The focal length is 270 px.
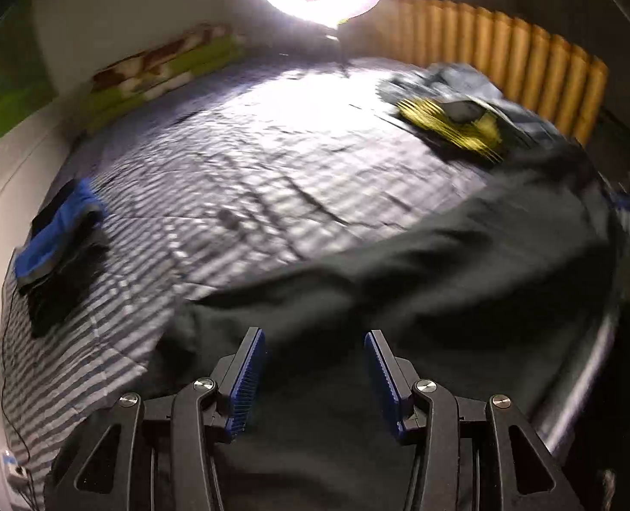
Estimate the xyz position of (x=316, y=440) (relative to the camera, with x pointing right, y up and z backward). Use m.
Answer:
(0.001, -0.137, -0.162)

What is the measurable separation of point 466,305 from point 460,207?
0.117 metres

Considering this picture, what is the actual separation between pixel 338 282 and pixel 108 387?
0.287 m

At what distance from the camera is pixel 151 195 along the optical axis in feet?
1.293

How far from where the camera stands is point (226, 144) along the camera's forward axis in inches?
17.44

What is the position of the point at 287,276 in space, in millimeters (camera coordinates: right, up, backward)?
(-24, -18, -225)

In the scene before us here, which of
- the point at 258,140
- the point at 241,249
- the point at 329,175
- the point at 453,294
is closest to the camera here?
the point at 453,294

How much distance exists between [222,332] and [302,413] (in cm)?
9.3

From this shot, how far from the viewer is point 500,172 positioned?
0.281 metres

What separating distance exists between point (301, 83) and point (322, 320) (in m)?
0.643

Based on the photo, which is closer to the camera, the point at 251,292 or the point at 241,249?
the point at 251,292

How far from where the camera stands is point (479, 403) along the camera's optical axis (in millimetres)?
67

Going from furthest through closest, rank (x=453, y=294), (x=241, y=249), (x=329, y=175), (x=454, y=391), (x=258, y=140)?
1. (x=258, y=140)
2. (x=329, y=175)
3. (x=241, y=249)
4. (x=453, y=294)
5. (x=454, y=391)

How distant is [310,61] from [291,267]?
87.2cm

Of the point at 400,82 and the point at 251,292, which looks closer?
the point at 251,292

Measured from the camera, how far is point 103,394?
0.202 meters

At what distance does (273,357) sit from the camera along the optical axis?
191 millimetres

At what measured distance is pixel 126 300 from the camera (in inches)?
10.72

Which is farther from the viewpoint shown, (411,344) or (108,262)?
(108,262)

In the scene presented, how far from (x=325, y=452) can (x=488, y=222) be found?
26.2 centimetres

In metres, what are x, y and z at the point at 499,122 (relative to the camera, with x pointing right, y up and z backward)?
(0.291, 0.214, -0.306)

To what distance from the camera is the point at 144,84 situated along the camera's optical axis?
87.3cm

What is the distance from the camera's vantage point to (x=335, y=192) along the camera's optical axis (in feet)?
1.064
